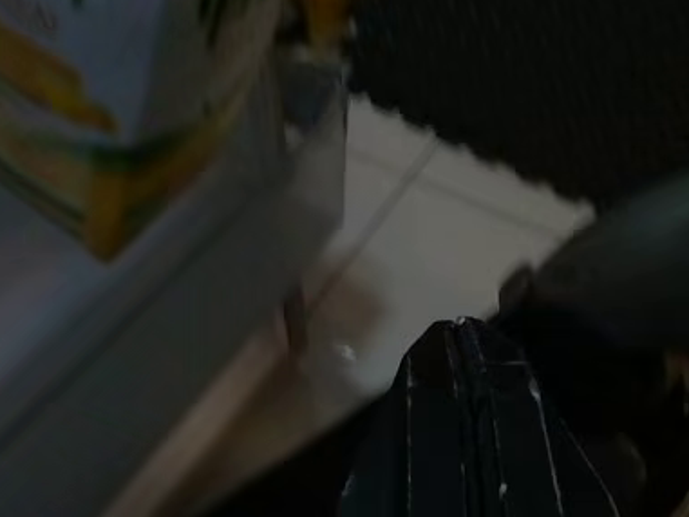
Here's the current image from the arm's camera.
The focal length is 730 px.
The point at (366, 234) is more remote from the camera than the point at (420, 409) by 764 mm.
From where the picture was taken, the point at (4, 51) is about 175 mm away.
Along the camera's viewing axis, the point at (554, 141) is 857 mm out.
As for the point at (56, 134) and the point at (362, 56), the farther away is the point at (362, 56).
